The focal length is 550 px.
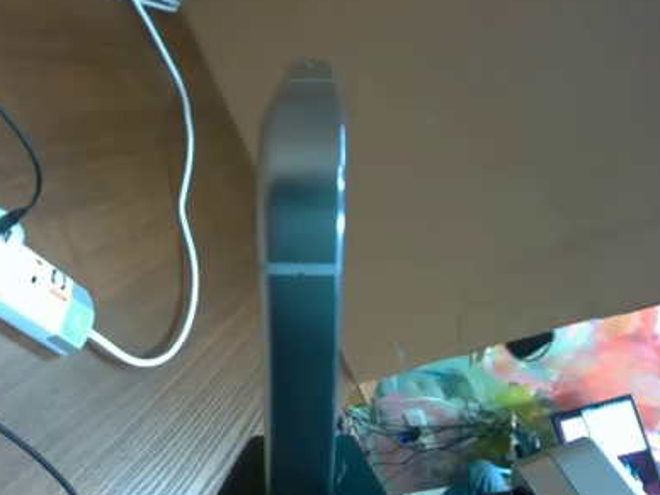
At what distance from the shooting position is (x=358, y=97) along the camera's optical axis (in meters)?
0.880

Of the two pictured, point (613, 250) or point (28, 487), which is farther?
point (613, 250)

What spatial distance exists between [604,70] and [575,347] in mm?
1759

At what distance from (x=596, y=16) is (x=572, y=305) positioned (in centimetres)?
43.0

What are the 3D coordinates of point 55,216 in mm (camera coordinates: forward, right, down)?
(545, -278, -31)

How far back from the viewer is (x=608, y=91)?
810 mm

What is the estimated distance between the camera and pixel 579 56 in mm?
805

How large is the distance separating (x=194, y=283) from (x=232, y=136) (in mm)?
327

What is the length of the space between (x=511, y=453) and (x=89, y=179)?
85.26 inches

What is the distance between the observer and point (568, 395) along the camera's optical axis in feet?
7.740

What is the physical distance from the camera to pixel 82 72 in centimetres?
65.5

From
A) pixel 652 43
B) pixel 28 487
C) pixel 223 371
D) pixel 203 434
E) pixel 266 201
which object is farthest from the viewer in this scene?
pixel 652 43

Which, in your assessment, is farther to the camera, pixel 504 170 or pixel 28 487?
pixel 504 170

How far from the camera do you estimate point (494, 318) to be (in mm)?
936

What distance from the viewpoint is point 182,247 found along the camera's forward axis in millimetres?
716

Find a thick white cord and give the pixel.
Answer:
(186,184)

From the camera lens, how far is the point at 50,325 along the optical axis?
18.44 inches

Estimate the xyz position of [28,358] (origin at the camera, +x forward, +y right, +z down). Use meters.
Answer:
(0.467, -0.265, 0.097)
